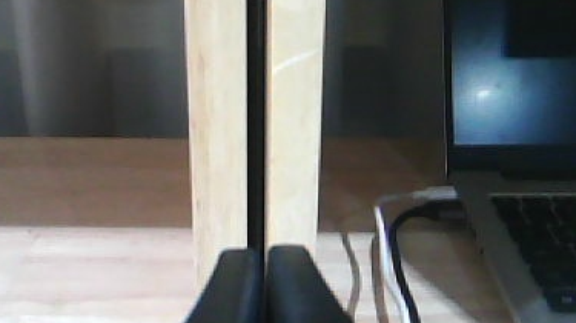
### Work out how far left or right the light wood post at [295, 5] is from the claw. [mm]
right by 11 mm

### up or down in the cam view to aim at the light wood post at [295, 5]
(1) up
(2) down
1

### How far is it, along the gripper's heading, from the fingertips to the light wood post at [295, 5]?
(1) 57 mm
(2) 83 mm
2

